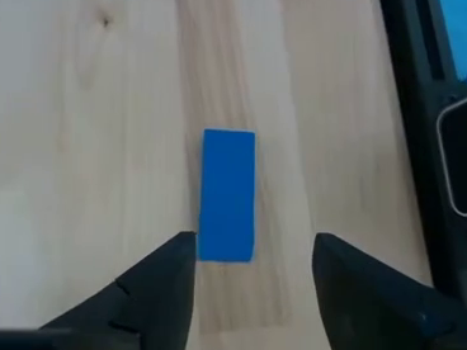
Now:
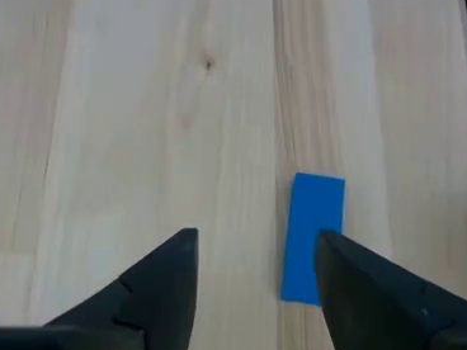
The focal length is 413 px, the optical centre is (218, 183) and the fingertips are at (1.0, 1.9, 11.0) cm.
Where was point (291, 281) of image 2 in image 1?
[207, 241]
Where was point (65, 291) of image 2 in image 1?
out of view
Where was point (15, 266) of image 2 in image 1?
out of view
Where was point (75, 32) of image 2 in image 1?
out of view
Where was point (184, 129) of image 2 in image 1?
[83, 92]
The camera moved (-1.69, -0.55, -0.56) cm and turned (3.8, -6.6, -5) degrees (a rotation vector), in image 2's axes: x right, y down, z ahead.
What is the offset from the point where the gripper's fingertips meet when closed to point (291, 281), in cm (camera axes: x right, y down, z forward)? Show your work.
In image 1: (207, 241)
Lens distortion: small
Without the rotation = (207, 241) rotated by (-3.8, 6.6, 5) degrees = (248, 270)
Parallax in x = 248 - 291 = -43 px
Pixels from centre = 248 - 218 = 30 px
Depth = (focal length · move right - pixels from centre · move ahead) / parallax = (413 · (-1.69) - 30 · (-0.56)) / (-43) = (-697.97 - (-16.8)) / (-43) = -681.17 / (-43) = 15.8 cm
Right of the camera = (x - centre x) · depth / focal length = (291 - 218) · 15.8 / 413 = 2.8 cm
Down from the camera = (y - centre y) · depth / focal length = (281 - 183) · 15.8 / 413 = 3.7 cm
From the fingertips = (right, down, depth) - fingertips = (2.8, 3.7, 15.8) - (1.0, 1.9, 11.0) = (1.8, 1.8, 4.8) cm
Is that point where the fingertips would close? no
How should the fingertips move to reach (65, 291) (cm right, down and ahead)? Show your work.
In image 1: out of view, so can't triangulate
Estimated depth ≈ 15.7 cm
Right of the camera = (x - centre x) · depth / focal length = (65 - 218) · 15.7 / 413 = -5.8 cm
Down from the camera = (y - centre y) · depth / focal length = (291 - 183) · 15.7 / 413 = 4.1 cm
From the fingertips = (right, down, depth) - fingertips = (-5.8, 4.1, 15.7) - (1.0, 1.9, 11.0) = (-6.8, 2.2, 4.7) cm
Is that point where the fingertips would close? no
